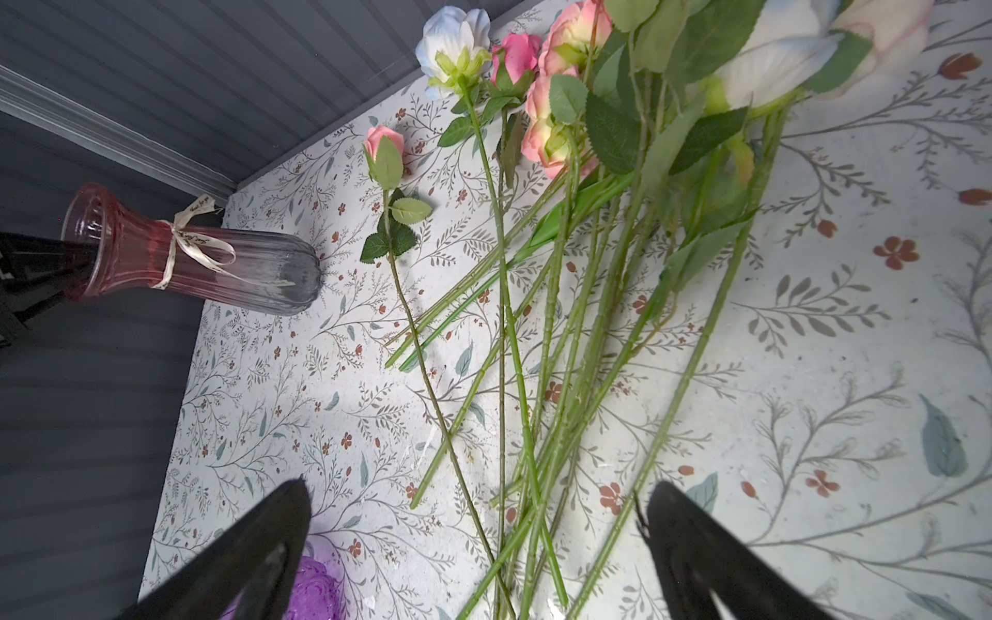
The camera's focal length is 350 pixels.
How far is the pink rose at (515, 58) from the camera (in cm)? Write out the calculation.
True span ≈ 4.5 cm
Endpoints: (514, 84), (517, 34)
Span in the image = √((517 − 514)² + (84 − 34)²) = 50 px
Distance from the camera = focal length × true span / span in the image = 350 × 4.5 / 50 = 31.5 cm
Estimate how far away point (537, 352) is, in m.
0.288
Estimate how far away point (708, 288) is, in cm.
23.3
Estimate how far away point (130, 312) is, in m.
0.629
